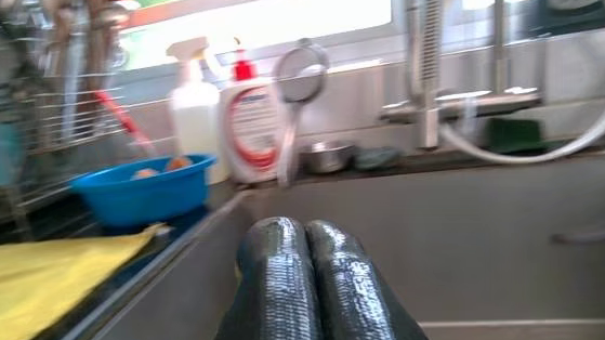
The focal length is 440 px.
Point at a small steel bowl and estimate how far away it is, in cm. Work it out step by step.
Location: (323, 156)
Opposite edges: (301, 159), (353, 155)
Apparent size = sqrt((353 - 301)**2 + (159 - 155)**2) = 52 px
Real size ~ 6.8 cm
Distance from the camera = focal length * real size / apparent size = 440 * 6.8 / 52 = 57.5 cm
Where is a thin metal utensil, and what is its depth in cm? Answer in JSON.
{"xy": [301, 72], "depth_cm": 59.5}
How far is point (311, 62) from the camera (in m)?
0.592
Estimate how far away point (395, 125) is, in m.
0.575
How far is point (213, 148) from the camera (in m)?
0.615
